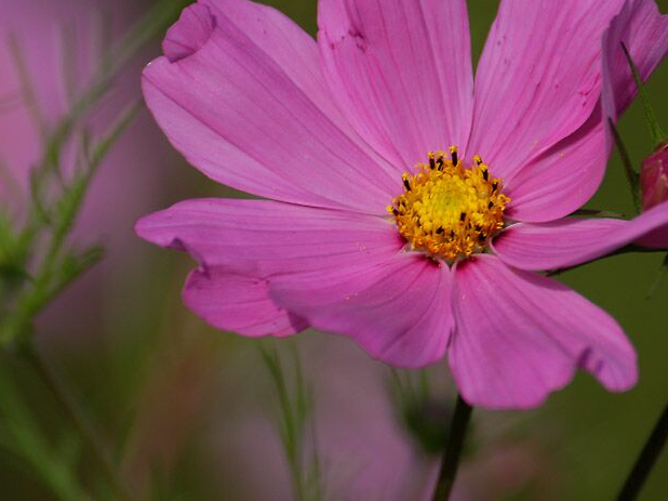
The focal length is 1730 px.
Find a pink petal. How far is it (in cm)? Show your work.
Location: (259, 254)
Edges: (136, 233), (400, 241)
Size in pixels = √((400 − 136)² + (241 − 233)²) = 264 px
Physical size ≈ 3.1 cm
Distance = focal length × physical size ÷ size in pixels = 1730 × 3.1 ÷ 264 = 20.3 cm
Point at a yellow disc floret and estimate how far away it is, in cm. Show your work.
Location: (450, 207)
Edges: (396, 221), (501, 193)
Size in pixels = √((501 − 396)² + (221 − 193)²) = 109 px
Physical size ≈ 1.4 cm
Distance = focal length × physical size ÷ size in pixels = 1730 × 1.4 ÷ 109 = 22.2 cm
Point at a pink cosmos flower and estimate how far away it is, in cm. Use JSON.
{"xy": [413, 163], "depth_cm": 23.4}
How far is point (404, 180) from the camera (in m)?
0.23
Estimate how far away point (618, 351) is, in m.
0.19
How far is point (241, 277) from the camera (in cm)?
19.9
